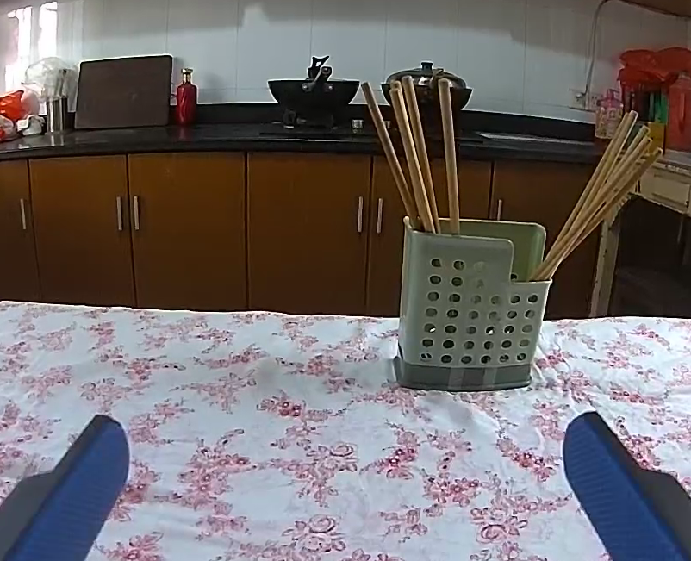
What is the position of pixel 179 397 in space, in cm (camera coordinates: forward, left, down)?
(42.0, 13.8, 9.8)

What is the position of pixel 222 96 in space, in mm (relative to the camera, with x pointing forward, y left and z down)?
(1949, 481, -717)

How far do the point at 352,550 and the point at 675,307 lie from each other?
1294 mm

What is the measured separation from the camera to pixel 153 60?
1.851 meters

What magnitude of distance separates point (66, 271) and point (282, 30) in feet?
3.913

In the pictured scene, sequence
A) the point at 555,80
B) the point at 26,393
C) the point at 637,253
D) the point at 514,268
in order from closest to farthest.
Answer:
the point at 26,393 < the point at 514,268 < the point at 637,253 < the point at 555,80

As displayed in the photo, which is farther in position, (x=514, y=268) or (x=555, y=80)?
(x=555, y=80)

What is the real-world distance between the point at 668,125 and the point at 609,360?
1716 mm

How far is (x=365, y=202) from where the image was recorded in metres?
1.553

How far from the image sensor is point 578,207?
41.8 cm

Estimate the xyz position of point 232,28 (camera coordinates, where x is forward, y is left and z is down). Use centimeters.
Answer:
(186.9, 44.3, -98.0)

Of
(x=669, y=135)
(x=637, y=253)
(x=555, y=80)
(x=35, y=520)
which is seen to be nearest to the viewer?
(x=35, y=520)

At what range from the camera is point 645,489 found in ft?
0.262

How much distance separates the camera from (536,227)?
1.493ft

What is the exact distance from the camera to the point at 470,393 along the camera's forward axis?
17.64 inches

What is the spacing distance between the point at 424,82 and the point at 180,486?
60.58 inches

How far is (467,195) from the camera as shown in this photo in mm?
1554

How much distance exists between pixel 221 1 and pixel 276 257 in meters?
1.085

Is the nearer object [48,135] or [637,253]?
[637,253]

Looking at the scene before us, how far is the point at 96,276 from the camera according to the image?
62.54 inches

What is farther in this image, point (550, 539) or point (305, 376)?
point (305, 376)

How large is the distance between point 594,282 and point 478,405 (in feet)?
4.558

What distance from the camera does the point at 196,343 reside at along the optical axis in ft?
1.692
